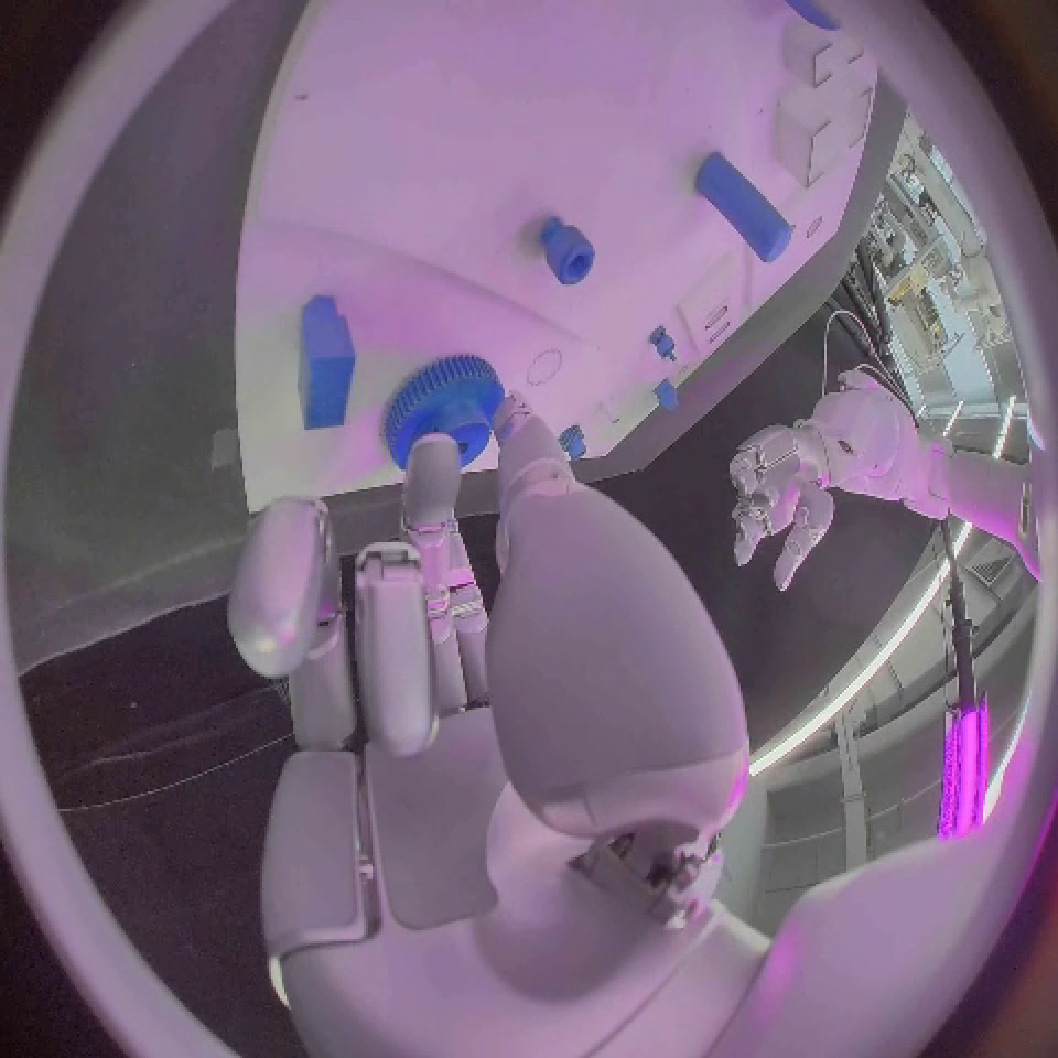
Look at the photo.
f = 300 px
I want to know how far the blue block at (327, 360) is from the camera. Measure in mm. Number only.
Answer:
57
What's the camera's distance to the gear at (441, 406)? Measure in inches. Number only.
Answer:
4.6
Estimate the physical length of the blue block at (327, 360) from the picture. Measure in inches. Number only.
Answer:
1.2
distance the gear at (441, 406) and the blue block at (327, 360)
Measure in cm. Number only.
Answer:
6.3
